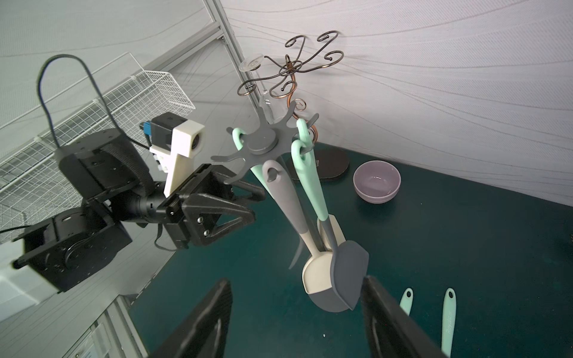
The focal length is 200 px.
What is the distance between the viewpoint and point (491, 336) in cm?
35.3

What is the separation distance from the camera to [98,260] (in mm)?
235

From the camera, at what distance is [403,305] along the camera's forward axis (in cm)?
40.9

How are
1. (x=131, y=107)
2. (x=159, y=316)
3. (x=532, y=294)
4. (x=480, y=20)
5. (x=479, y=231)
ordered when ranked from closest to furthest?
(x=480, y=20), (x=532, y=294), (x=479, y=231), (x=131, y=107), (x=159, y=316)

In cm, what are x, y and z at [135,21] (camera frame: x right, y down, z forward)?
(-36.7, -33.0, 46.6)

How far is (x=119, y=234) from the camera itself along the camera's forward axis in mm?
244

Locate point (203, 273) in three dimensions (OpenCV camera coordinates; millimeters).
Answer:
(-258, 266, 575)

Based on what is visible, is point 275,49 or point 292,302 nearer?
point 292,302

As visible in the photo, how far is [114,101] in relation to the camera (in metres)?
0.467

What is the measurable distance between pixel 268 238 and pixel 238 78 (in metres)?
0.521

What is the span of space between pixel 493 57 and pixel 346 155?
38.9 centimetres

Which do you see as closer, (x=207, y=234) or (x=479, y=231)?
(x=207, y=234)

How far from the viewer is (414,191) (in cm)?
55.4

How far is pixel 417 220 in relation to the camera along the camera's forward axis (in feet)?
1.659

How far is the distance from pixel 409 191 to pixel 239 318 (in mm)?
534

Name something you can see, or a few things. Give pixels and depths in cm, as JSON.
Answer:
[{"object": "hub", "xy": [260, 143], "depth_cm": 20.7}]

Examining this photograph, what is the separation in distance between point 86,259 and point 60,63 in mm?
410

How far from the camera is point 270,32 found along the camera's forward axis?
0.562m
